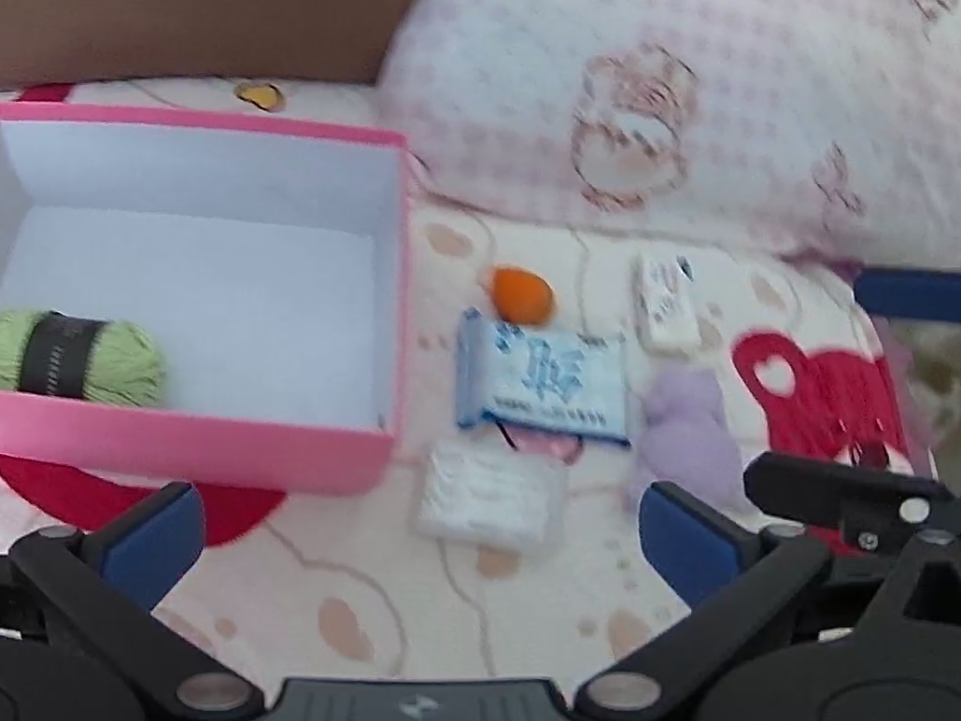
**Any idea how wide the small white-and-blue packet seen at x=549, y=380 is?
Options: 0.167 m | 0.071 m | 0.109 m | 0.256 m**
0.071 m

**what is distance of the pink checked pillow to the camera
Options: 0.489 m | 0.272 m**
0.489 m

